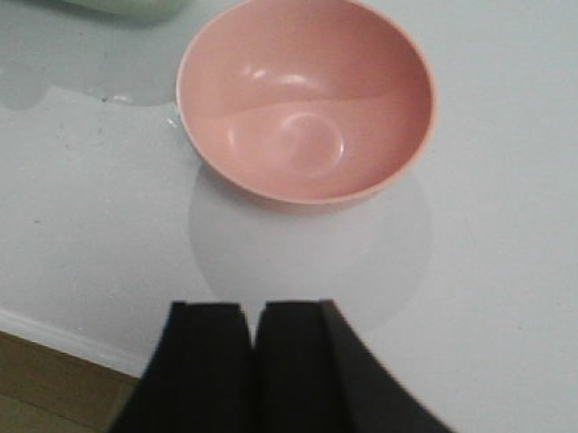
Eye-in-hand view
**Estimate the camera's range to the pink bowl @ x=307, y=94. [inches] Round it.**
15 inches

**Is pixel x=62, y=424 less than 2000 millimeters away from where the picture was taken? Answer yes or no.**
Yes

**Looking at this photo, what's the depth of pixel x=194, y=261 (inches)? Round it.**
14 inches

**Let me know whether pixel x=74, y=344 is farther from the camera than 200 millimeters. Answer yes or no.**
Yes

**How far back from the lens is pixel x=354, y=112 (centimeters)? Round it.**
38 centimeters

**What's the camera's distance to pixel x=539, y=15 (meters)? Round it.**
0.45 meters

